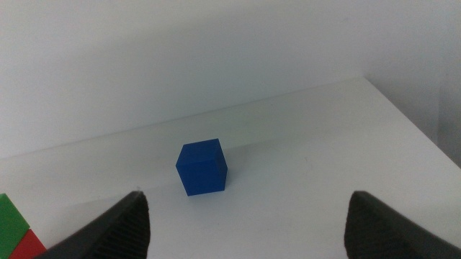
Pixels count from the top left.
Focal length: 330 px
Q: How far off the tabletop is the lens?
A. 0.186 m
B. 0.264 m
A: B.
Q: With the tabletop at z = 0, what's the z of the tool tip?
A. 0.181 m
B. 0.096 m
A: A.
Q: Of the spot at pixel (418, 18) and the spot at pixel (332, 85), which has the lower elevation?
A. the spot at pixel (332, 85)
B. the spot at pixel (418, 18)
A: A.
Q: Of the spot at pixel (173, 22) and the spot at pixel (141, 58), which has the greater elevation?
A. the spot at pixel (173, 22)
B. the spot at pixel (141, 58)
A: A.
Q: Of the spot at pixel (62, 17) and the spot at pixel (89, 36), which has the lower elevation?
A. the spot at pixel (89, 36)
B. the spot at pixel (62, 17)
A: A.
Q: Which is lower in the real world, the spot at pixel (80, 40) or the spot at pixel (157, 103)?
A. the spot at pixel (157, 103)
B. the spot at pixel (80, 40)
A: A.
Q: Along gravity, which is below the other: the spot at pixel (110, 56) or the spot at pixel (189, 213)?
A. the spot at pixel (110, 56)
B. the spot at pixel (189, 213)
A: B.
